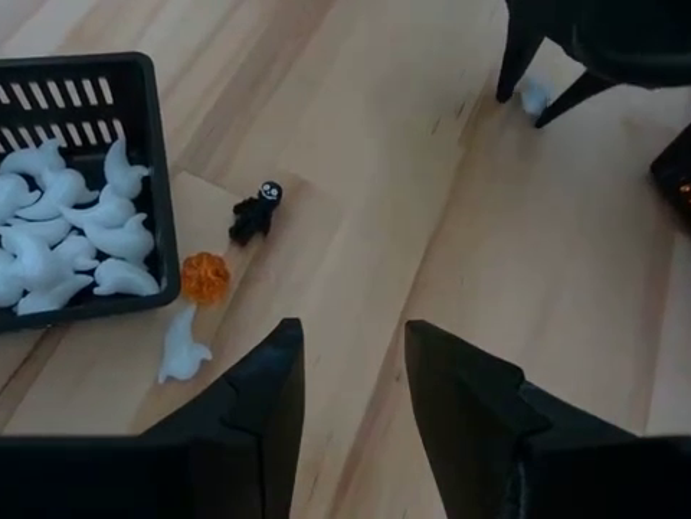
Q: closer one? the spot at pixel 369,437 / the spot at pixel 608,263
Options: the spot at pixel 608,263 | the spot at pixel 369,437
A: the spot at pixel 369,437
Q: I want to know how far the white ghost at 182,348 is from the camera.
Options: 0.094 m | 0.043 m | 0.204 m
A: 0.204 m
Q: What's the distance from my viewpoint to the spot at pixel 539,359?
Options: 0.082 m | 0.423 m | 0.141 m | 0.245 m
A: 0.245 m
Q: depth of the orange pumpkin at 206,277
Options: 0.214 m | 0.024 m | 0.050 m | 0.104 m
A: 0.214 m
Q: How far back from the lens is the spot at pixel 457,415?
Options: 0.175 m | 0.079 m | 0.118 m | 0.053 m
A: 0.079 m
